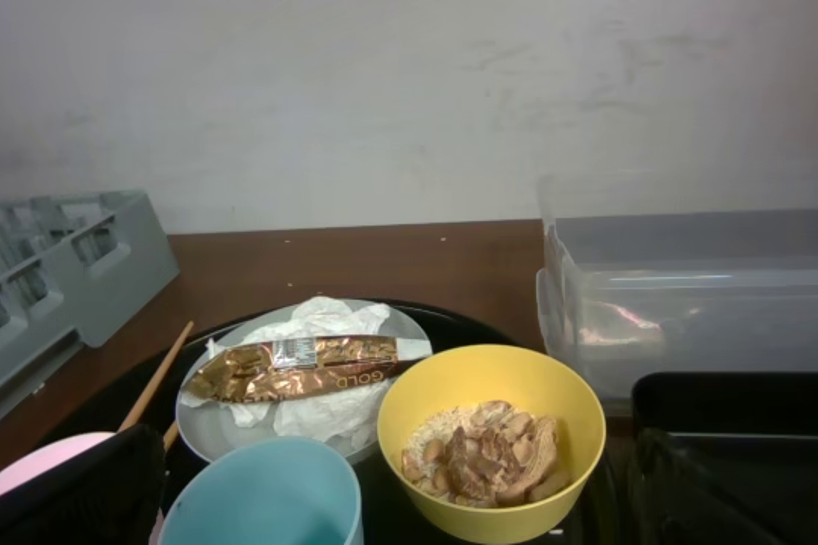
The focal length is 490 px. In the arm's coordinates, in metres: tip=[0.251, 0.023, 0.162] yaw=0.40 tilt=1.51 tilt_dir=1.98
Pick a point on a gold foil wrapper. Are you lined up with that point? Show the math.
Gold foil wrapper: pixel (300, 365)
Going straight down, the gripper lands: below the picture
Gap right in the picture ≈ -0.083 m
Gap up in the picture ≈ 0.201 m
Picture right, in the arm's axes = (cos(yaw), sin(yaw)) = (cos(0.40), sin(0.40)) = (0.921, 0.389)
Picture up, in the arm's axes = (-sin(yaw), cos(yaw)) = (-0.389, 0.921)
Move = gap right × picture right + gap up × picture up = -0.083 × (0.921, 0.389) + 0.201 × (-0.389, 0.921) = (-0.155, 0.153) m
Goal = tip + move = (0.251, 0.023) + (-0.155, 0.153) = (0.096, 0.176) m
Length of the move = √((-0.155)² + 0.153²) = 0.218 m
Lined up (within 0.02 m)? 0.218 ≥ 0.02, so no
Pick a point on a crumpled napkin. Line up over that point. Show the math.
Crumpled napkin: pixel (311, 321)
Going straight down, the gripper lands: below the picture
Gap right in the picture ≈ -0.092 m
Gap up in the picture ≈ 0.281 m
Picture right, in the arm's axes = (cos(yaw), sin(yaw)) = (cos(0.40), sin(0.40)) = (0.921, 0.389)
Picture up, in the arm's axes = (-sin(yaw), cos(yaw)) = (-0.389, 0.921)
Move = gap right × picture right + gap up × picture up = -0.092 × (0.921, 0.389) + 0.281 × (-0.389, 0.921) = (-0.194, 0.223) m
Goal = tip + move = (0.251, 0.023) + (-0.194, 0.223) = (0.057, 0.246) m
Length of the move = √((-0.194)² + 0.223²) = 0.296 m
Lined up before the move (within 0.02 m)? 0.296 ≥ 0.02, so no
